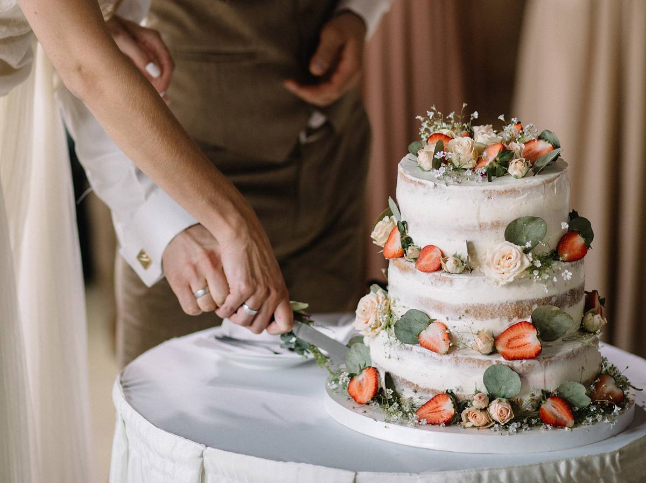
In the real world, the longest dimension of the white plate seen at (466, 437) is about 30 cm.
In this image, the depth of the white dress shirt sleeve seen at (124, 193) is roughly 150 cm.
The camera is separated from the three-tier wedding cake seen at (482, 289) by 118 cm.
